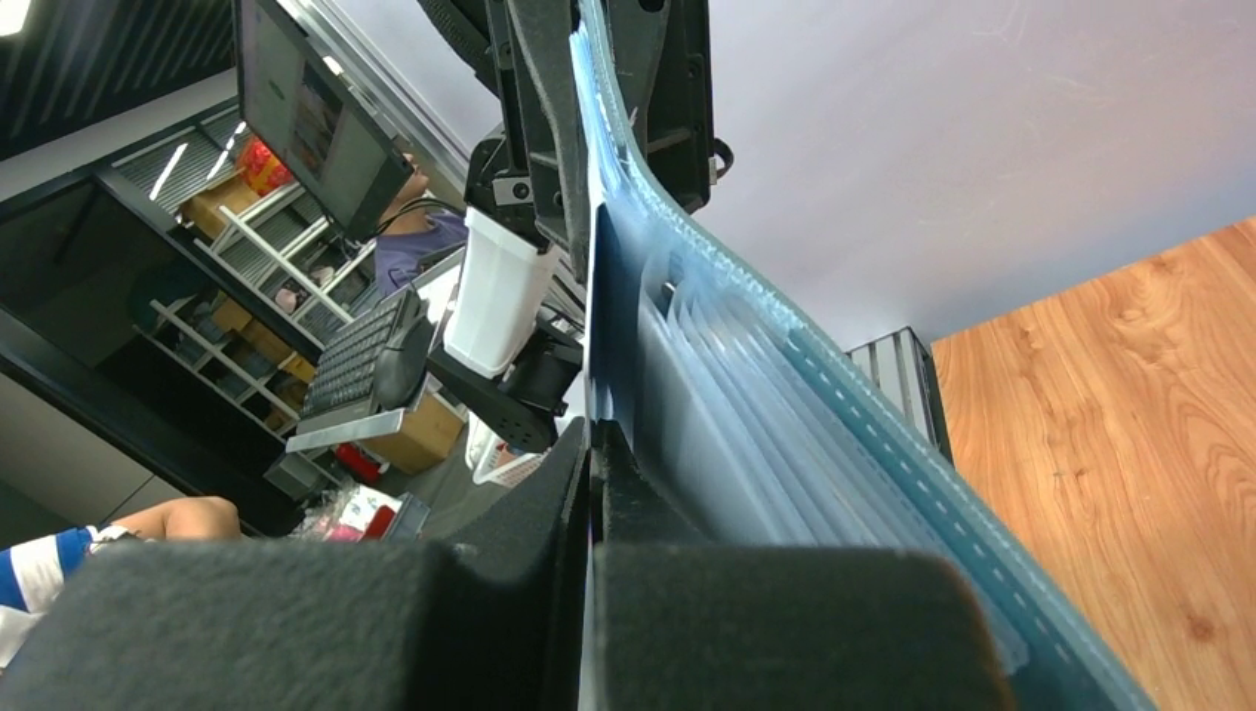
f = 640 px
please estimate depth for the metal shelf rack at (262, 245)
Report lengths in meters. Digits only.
3.889
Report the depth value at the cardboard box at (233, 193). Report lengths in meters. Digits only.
4.017
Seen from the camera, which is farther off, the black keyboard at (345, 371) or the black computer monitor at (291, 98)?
black keyboard
